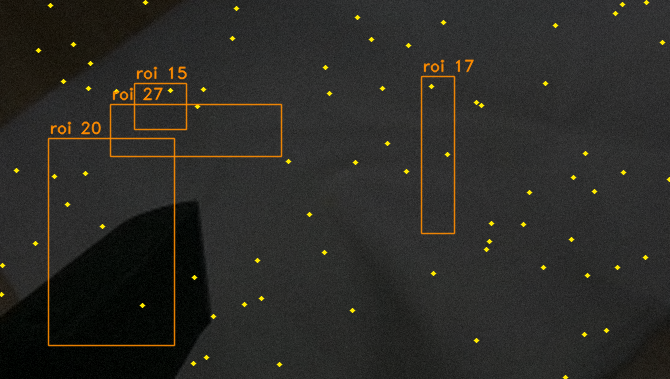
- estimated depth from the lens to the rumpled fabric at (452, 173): 135 mm
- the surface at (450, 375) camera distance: 113 mm
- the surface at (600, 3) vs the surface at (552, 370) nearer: The surface at (552, 370)
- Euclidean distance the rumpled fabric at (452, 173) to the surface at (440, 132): 13 mm
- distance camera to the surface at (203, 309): 91 mm
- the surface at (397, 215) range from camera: 132 mm
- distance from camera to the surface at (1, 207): 164 mm
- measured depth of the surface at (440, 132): 142 mm
